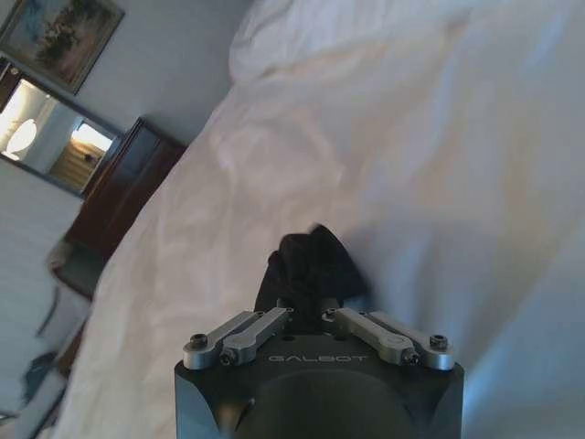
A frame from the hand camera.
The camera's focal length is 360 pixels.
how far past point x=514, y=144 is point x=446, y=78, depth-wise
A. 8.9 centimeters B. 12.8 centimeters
A

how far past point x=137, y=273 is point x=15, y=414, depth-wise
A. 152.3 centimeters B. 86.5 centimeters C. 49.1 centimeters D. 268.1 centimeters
D

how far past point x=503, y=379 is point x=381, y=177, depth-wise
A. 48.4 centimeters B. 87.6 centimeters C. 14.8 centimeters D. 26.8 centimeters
C

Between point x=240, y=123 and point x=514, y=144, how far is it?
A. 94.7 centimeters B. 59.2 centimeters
B

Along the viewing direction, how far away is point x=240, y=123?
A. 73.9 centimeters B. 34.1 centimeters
A

